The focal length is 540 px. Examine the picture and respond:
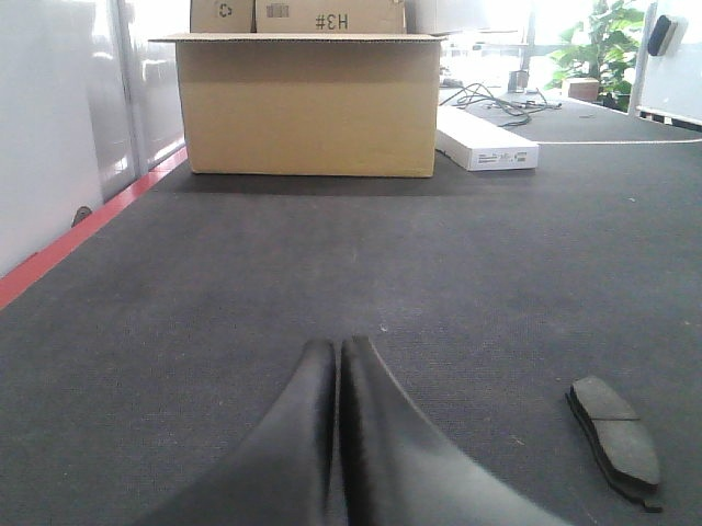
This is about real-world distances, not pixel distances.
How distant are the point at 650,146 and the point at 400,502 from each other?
1.420 m

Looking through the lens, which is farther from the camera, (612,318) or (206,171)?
(206,171)

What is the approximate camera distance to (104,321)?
1.670 feet

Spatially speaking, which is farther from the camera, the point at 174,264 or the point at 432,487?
the point at 174,264

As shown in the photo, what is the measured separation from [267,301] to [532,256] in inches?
12.73

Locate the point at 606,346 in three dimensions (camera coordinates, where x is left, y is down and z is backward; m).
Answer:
(-0.228, 0.091, -0.462)

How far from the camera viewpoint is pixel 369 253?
65.7cm

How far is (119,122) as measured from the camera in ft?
3.254

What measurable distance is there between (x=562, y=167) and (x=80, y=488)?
1.008 metres

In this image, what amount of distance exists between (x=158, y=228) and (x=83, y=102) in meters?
0.271

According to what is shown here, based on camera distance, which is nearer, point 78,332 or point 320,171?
point 78,332

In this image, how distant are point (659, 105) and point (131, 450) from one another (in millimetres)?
1790

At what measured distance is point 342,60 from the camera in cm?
92.3

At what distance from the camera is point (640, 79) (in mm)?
1765

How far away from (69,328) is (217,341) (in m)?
0.143

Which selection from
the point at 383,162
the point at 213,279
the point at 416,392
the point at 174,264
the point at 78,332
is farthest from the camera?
the point at 383,162

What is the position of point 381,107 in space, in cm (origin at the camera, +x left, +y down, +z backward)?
(-7.7, -23.2, -95.2)

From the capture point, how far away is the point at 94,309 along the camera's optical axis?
20.89 inches

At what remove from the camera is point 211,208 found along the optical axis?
0.829 m

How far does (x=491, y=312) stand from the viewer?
51.7 centimetres

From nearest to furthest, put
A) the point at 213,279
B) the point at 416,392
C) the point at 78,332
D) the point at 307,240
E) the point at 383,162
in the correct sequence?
the point at 416,392 < the point at 78,332 < the point at 213,279 < the point at 307,240 < the point at 383,162

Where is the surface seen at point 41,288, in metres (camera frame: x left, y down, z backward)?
(0.314, 0.052, -0.579)

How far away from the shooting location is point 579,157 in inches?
45.54
